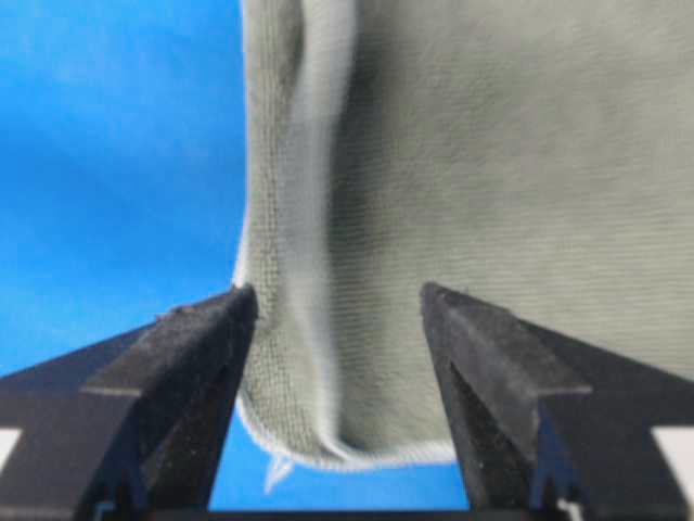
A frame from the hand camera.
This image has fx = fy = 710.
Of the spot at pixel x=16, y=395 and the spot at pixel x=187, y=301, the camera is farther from the spot at pixel x=187, y=301.
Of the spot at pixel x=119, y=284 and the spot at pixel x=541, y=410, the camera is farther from the spot at pixel x=119, y=284.
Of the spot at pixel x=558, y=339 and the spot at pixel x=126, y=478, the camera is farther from the spot at pixel x=558, y=339.
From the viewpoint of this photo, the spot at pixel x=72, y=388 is 3.5 inches away.
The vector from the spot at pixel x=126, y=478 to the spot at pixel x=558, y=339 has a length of 2.6 inches.
